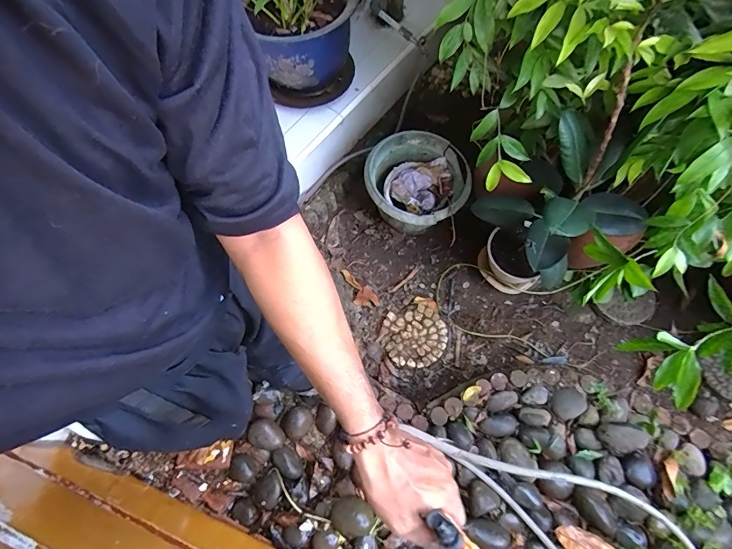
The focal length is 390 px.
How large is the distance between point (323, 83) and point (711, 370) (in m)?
1.703

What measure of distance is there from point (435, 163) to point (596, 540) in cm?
128.3

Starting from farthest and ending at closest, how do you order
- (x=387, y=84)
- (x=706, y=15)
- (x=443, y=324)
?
1. (x=387, y=84)
2. (x=443, y=324)
3. (x=706, y=15)

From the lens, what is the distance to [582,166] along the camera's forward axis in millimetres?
991

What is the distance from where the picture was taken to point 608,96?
1.001 m

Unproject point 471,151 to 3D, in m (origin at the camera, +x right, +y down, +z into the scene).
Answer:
(0.483, -0.562, 1.794)

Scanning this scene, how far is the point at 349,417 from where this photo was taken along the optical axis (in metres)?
0.375

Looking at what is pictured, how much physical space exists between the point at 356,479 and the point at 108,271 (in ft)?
3.662

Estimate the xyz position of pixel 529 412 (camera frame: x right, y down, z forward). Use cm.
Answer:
(50.8, 43.0, 122.1)

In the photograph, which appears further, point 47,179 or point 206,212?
point 206,212

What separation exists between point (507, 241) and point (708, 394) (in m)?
0.863

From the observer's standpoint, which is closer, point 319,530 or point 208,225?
point 208,225

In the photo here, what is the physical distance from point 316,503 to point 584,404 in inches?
34.16

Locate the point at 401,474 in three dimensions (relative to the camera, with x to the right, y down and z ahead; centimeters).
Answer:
(3.4, 18.9, 37.2)

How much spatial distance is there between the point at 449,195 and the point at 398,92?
659 mm

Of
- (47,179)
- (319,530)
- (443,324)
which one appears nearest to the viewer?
(47,179)

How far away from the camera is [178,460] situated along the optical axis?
46.33 inches

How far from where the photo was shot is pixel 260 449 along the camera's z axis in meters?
1.199

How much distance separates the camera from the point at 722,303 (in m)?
0.899

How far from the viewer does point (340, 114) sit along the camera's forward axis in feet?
5.016

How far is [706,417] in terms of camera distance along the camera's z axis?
131.5 centimetres

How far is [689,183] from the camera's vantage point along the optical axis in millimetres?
811

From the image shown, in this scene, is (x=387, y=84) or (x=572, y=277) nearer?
(x=572, y=277)
